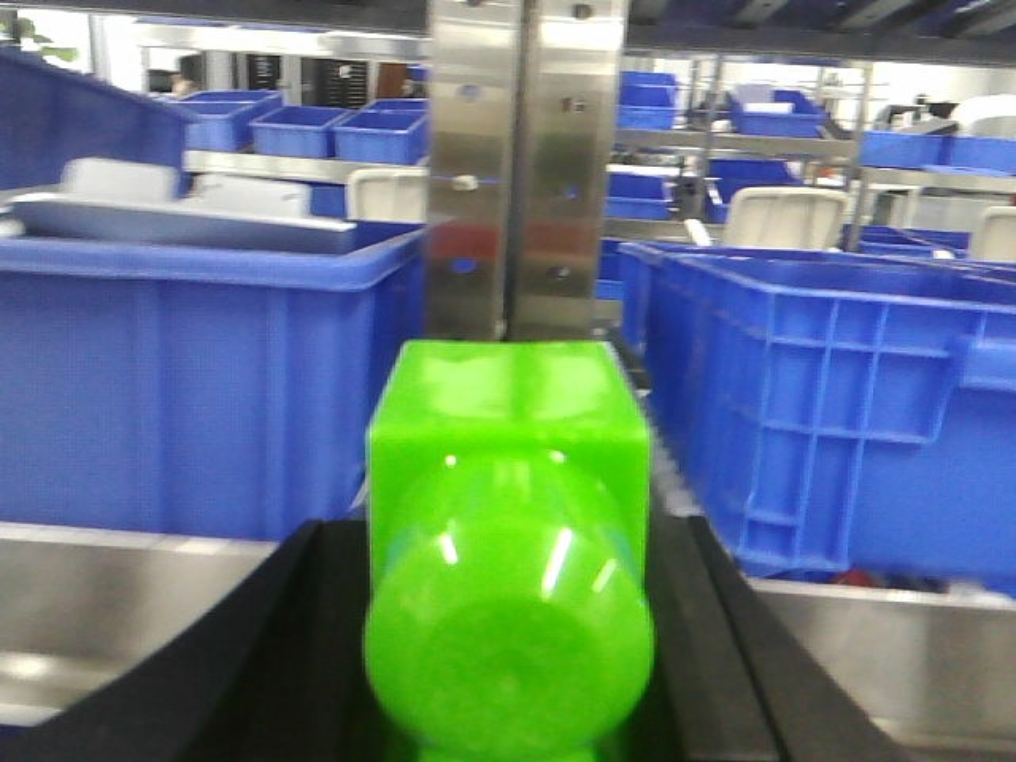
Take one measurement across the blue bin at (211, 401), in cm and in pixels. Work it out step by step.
Real size ≈ 14.9 cm
Opposite edges: (211, 250), (211, 535)
Apparent size = 535 − 250 = 285 px
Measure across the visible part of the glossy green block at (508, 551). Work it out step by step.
Real size ≈ 3.1 cm
Opposite edges: (372, 551), (643, 551)
Apparent size = 643 − 372 = 271 px
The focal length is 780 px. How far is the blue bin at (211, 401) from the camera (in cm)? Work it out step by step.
Depth = focal length × real size / apparent size = 780 × 14.9 / 285 = 40.8 cm
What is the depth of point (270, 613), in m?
0.085
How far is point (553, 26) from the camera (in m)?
0.427
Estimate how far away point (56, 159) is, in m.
0.778
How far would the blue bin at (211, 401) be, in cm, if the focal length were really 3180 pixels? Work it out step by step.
Depth = focal length × real size / apparent size = 3180 × 14.9 / 285 = 166.3 cm
